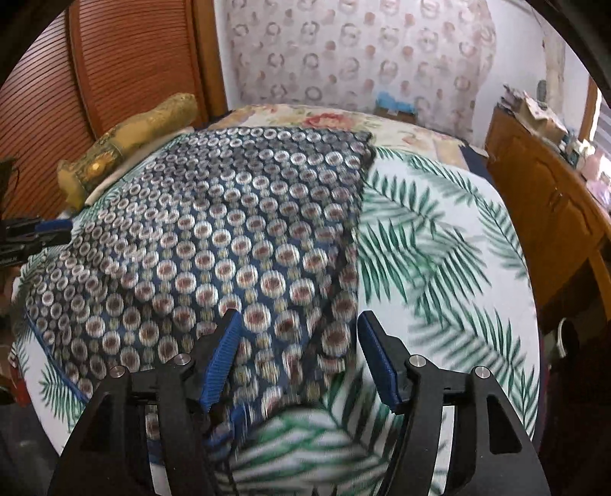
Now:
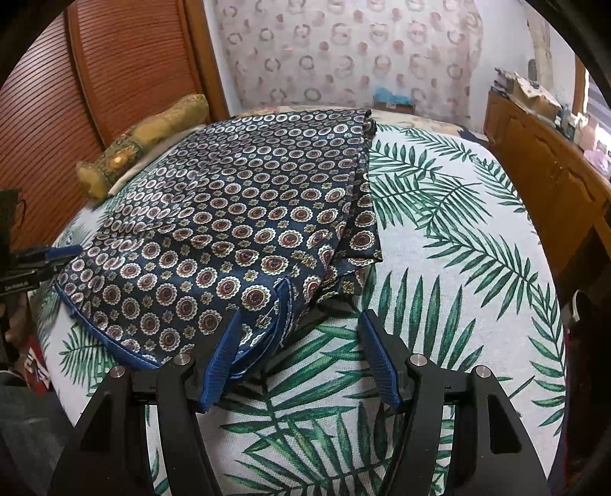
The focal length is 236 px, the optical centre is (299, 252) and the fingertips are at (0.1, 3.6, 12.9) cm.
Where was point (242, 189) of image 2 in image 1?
[213, 232]
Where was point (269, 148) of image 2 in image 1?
[250, 176]
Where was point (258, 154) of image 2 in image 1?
[236, 182]
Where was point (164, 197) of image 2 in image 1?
[133, 226]
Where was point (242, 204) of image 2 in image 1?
[211, 254]
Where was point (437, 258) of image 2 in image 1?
[420, 345]
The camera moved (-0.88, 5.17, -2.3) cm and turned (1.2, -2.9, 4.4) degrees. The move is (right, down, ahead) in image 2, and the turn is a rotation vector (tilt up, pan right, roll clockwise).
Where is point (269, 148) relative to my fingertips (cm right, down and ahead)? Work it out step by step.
In image 1: (250, 176)
Lens distortion: too large to triangulate
Estimated depth: about 23.9 cm
Right of the camera: about -3.3 cm
Down from the camera: about -11.4 cm
From the fingertips = (right, down, depth) - fingertips = (-3.3, -11.4, 23.9) - (0.1, 3.6, 12.9) = (-3.4, -15.0, 11.0) cm
Would the fingertips close on that exact spot? no
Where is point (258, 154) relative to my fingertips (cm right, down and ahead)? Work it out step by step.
In image 1: (236, 182)
Lens distortion: too large to triangulate
Estimated depth: about 24.0 cm
Right of the camera: about -4.5 cm
Down from the camera: about -10.8 cm
From the fingertips = (right, down, depth) - fingertips = (-4.5, -10.8, 24.0) - (0.1, 3.6, 12.9) = (-4.6, -14.4, 11.1) cm
Would the fingertips close on that exact spot? no
